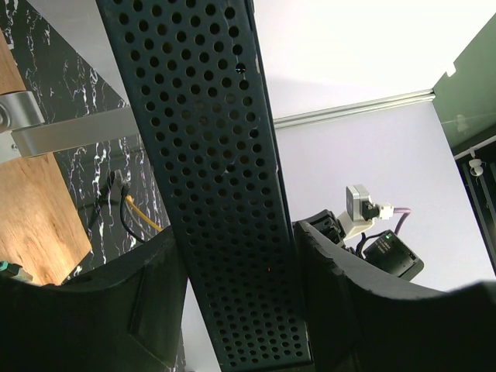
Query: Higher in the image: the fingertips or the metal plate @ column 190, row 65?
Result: The metal plate @ column 190, row 65.
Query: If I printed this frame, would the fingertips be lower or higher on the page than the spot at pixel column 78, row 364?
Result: Higher.
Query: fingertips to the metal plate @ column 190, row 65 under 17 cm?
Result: Yep.
